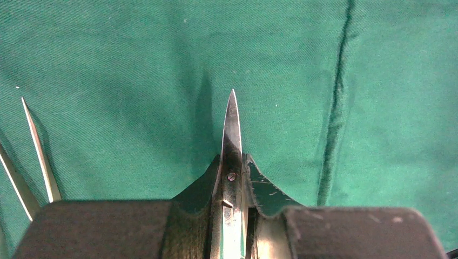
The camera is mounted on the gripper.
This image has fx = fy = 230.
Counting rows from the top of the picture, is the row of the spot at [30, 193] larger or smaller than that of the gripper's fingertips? Larger.
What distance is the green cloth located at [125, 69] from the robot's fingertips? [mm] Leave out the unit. 80
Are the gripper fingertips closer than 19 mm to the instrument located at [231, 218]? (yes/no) No.
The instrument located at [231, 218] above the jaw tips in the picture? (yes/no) No.
